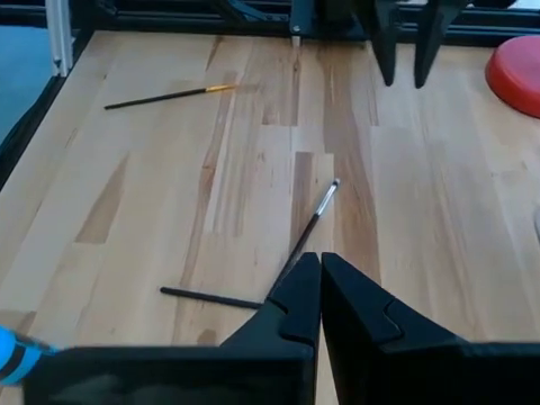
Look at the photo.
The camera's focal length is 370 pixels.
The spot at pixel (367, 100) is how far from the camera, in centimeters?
46.6
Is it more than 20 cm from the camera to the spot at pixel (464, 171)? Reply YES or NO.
YES
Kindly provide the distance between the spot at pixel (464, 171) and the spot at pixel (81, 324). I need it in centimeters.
41.7
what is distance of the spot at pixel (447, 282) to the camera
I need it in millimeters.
331
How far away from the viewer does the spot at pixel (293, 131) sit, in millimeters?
442
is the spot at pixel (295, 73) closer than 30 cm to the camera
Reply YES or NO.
NO
